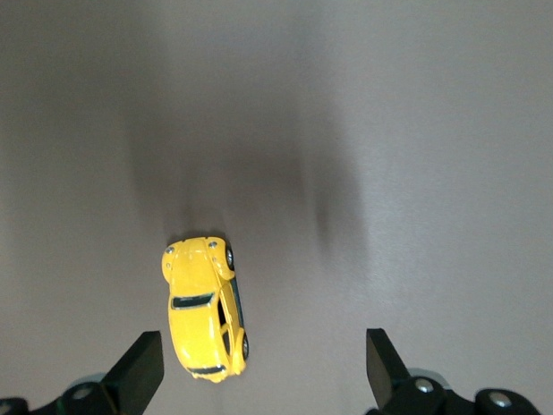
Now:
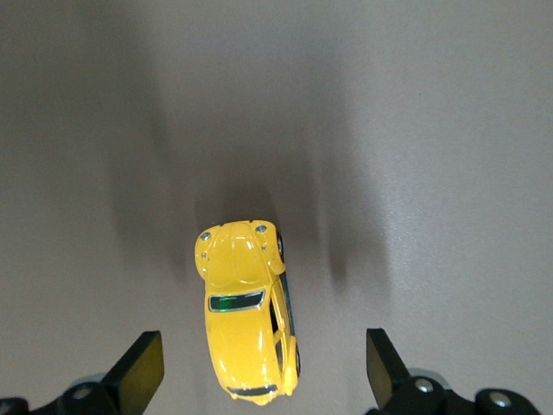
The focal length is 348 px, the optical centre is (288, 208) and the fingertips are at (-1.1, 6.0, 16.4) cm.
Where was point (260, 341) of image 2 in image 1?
[211, 331]
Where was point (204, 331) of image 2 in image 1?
[168, 324]
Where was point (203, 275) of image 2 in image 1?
[168, 281]
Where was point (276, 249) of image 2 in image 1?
[224, 261]
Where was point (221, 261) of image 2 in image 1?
[181, 270]
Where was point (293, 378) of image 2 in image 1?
[241, 361]
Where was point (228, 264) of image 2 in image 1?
[187, 272]
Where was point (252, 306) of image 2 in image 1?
[203, 305]
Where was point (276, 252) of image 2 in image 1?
[224, 263]
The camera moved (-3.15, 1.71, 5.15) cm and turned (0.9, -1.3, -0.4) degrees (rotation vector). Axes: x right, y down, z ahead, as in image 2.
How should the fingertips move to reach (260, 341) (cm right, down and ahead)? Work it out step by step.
Match in image 1: (211, 331)
Lens distortion: small
With the camera's turn undone = (211, 331) rotated by (-0.9, 1.3, 0.4) degrees = (218, 336)
Parallax in x = 218 - 260 = -42 px
Pixels from centre = 218 - 288 = -70 px
Depth = (focal length · move right - pixels from centre · move ahead) / parallax = (348 · (-3.15) - (-70) · 5.15) / (-42) = (-1096.2 - (-360.5)) / (-42) = -735.7 / (-42) = 17.5 cm
Right of the camera = (x - centre x) · depth / focal length = (260 - 288) · 17.5 / 348 = -1.4 cm
Down from the camera = (y - centre y) · depth / focal length = (341 - 208) · 17.5 / 348 = 6.7 cm
Offset = (right, down, depth) - fingertips = (-1.4, 6.7, 17.5) - (-1.1, 6.0, 16.4) = (-0.3, 0.7, 1.1) cm
Between the fingers? maybe
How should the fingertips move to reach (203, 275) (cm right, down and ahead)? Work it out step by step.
Match in image 1: (168, 281)
Lens distortion: small
With the camera's turn undone = (168, 281) rotated by (-0.9, 1.3, 0.4) degrees = (176, 285)
Parallax in x = 176 - 203 = -27 px
Pixels from centre = 176 - 288 = -112 px
Depth = (focal length · move right - pixels from centre · move ahead) / parallax = (348 · (-3.15) - (-112) · 5.15) / (-27) = (-1096.2 - (-576.8)) / (-27) = -519.4 / (-27) = 19.2 cm
Right of the camera = (x - centre x) · depth / focal length = (203 - 288) · 19.2 / 348 = -4.7 cm
Down from the camera = (y - centre y) · depth / focal length = (275 - 208) · 19.2 / 348 = 3.7 cm
Offset = (right, down, depth) - fingertips = (-4.7, 3.7, 19.2) - (-1.1, 6.0, 16.4) = (-3.6, -2.3, 2.8) cm
Between the fingers? no
